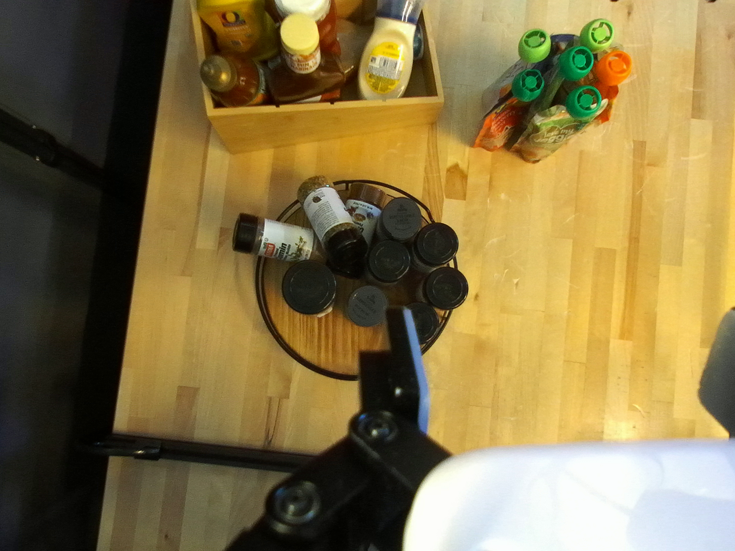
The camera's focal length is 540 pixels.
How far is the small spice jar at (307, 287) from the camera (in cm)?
53.0
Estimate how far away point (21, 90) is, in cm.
68.3
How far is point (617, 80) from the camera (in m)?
0.545
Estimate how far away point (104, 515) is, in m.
0.664
